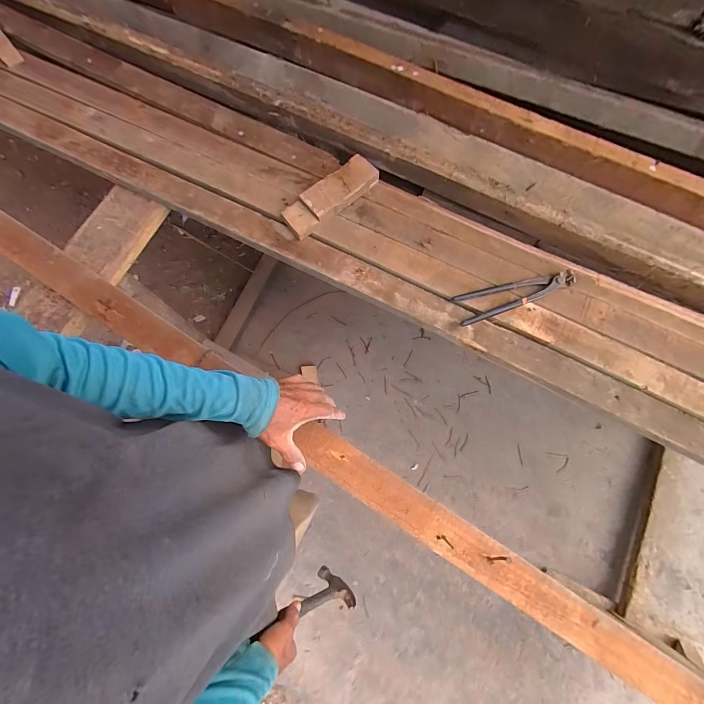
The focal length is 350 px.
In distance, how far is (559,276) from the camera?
628 millimetres

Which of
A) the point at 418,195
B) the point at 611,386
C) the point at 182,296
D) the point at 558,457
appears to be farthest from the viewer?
the point at 182,296

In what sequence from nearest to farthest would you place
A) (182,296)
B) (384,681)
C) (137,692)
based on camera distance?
1. (137,692)
2. (384,681)
3. (182,296)

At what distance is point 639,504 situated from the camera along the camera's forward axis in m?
1.31

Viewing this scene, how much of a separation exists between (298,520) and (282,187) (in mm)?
657

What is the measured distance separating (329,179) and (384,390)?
2.885 ft

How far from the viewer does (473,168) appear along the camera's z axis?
2.176ft

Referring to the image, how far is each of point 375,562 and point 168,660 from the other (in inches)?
45.24

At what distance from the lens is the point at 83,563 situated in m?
0.20

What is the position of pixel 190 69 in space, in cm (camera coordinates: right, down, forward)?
(-33.0, -57.6, 71.6)

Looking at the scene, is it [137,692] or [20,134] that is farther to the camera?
[20,134]

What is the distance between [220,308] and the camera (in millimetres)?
1473

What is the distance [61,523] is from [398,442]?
1.20m

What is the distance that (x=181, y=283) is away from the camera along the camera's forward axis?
149.0cm

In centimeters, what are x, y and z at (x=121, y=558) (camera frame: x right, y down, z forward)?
(-14.7, 13.1, 22.4)

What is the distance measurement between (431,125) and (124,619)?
2.634 ft

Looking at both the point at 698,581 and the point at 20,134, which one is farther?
the point at 698,581

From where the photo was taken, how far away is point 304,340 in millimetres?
1409

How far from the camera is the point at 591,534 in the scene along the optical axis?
1.29 meters

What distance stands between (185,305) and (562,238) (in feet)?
4.50

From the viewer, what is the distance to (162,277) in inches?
58.49

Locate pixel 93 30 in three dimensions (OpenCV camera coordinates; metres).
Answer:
(-0.559, -0.696, 0.760)

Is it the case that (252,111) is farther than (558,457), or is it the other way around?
(558,457)
